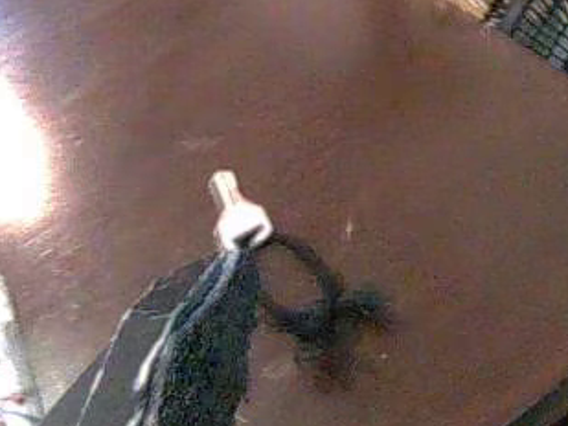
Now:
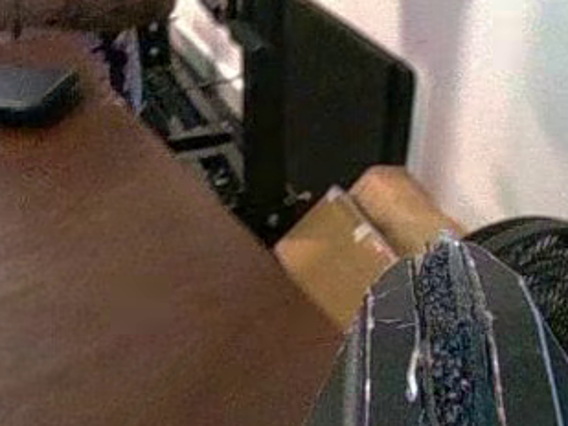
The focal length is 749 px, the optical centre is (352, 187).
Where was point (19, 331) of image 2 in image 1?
[129, 31]
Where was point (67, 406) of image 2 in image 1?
[181, 78]
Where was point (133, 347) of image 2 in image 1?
[232, 31]
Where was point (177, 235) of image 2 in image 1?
out of view
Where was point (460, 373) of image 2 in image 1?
on the gripper
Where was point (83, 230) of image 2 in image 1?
out of view
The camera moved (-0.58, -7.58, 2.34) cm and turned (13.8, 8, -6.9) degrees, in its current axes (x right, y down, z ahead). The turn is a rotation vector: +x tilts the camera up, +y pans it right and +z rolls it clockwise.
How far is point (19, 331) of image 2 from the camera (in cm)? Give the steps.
Match in image 1: (129, 31)
Lens distortion: small
Corrected for the turn = (129, 31) rotated by (-13.8, -8, 6.9) degrees = (27, 178)
Shift in y = 178 − 331 = -153 px
Pixels from centre = 178 − 187 = -9 px
Depth = (focal length × move down − pixels from centre × move ahead) / shift = (749 × (-7.58) − (-9) × 2.34) / (-153) = (-5677.42 − (-21.06)) / (-153) = -5656.36 / (-153) = 37.0 cm
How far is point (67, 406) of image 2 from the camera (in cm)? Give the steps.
Match in image 1: (181, 78)
Lens distortion: small
Corrected for the turn = (181, 78) rotated by (-13.8, -8, 6.9) degrees = (73, 232)
Shift in y = 232 − 406 = -174 px
Pixels from centre = 232 − 187 = 45 px
Depth = (focal length × move down − pixels from centre × move ahead) / shift = (749 × (-7.58) − 45 × 2.34) / (-174) = (-5677.42 − 105.3) / (-174) = -5782.72 / (-174) = 33.2 cm
